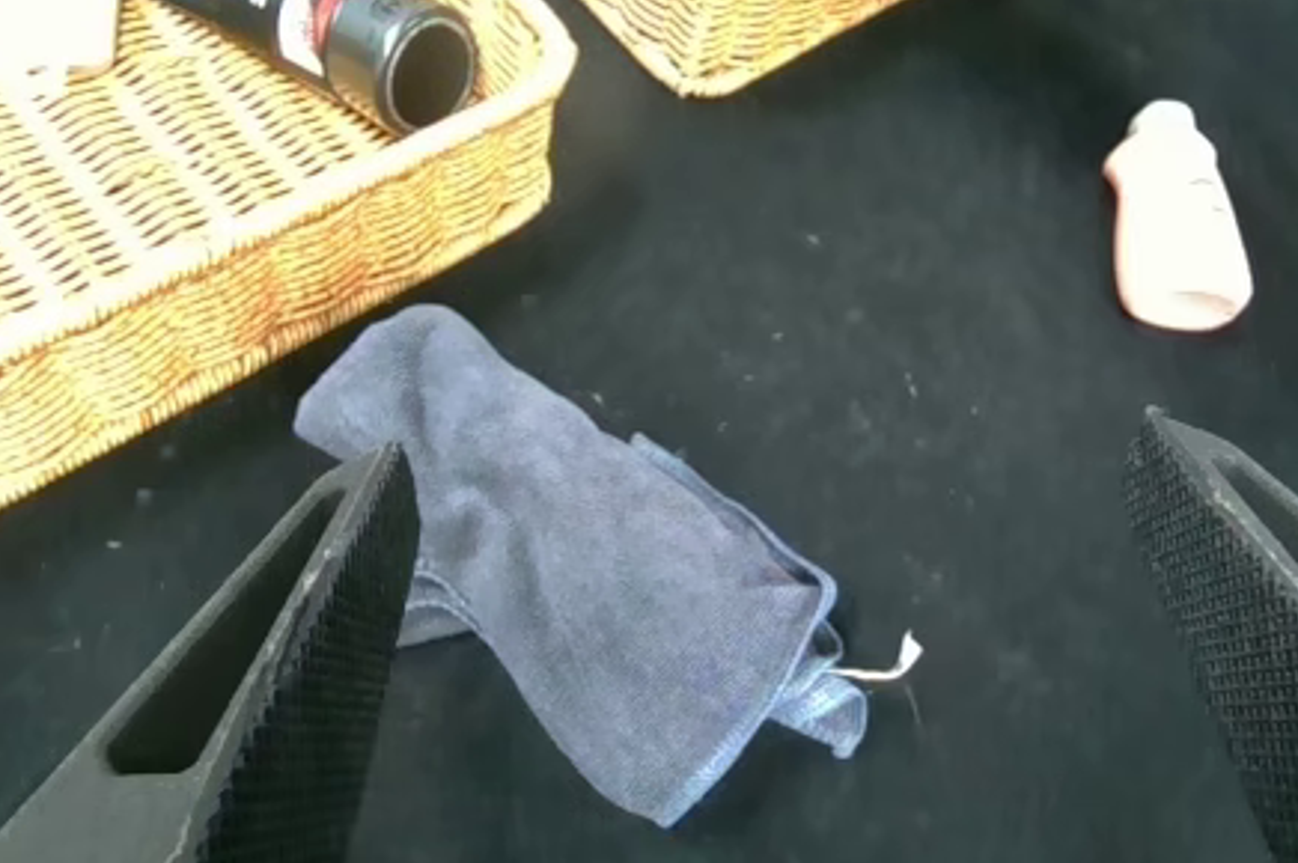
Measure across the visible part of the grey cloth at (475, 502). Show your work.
Actual size ≈ 16.0 cm
Endpoints: (316, 382), (763, 719)
Size in pixels = √((763 − 316)² + (719 − 382)²) = 560 px
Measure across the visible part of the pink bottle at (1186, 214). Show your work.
Actual size ≈ 4.9 cm
Endpoints: (1118, 234), (1227, 203)
Size in pixels = √((1227 − 1118)² + (234 − 203)²) = 113 px
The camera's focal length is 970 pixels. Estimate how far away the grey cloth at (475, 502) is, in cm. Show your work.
Depth = focal length × actual size / size in pixels = 970 × 16.0 / 560 = 27.7 cm
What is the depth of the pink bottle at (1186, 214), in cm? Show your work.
Depth = focal length × actual size / size in pixels = 970 × 4.9 / 113 = 42.1 cm
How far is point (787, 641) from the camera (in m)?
0.264
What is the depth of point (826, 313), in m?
0.388
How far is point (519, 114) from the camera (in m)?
0.309
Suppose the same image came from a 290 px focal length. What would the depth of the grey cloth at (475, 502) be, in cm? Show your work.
Depth = focal length × actual size / size in pixels = 290 × 16.0 / 560 = 8.3 cm
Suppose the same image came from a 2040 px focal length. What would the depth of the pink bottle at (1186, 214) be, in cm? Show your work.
Depth = focal length × actual size / size in pixels = 2040 × 4.9 / 113 = 88.5 cm
